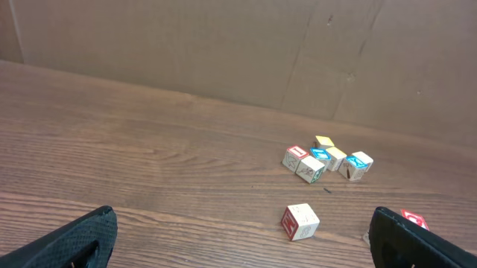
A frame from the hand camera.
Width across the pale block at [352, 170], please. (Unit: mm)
40 millimetres.
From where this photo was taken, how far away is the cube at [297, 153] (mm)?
404 millimetres.
